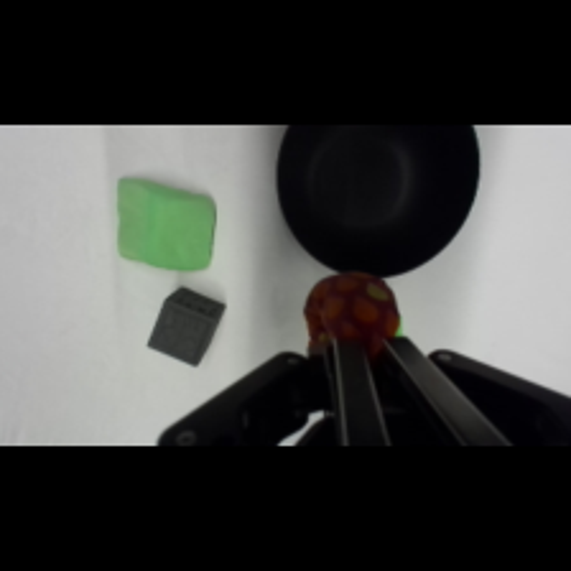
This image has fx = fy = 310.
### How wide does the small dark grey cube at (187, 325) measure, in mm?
about 56mm

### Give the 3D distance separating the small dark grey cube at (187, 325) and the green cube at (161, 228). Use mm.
about 98mm

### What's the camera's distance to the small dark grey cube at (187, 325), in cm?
about 31.2cm

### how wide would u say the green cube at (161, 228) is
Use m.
about 0.090m

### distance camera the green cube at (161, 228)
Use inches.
about 11.7in

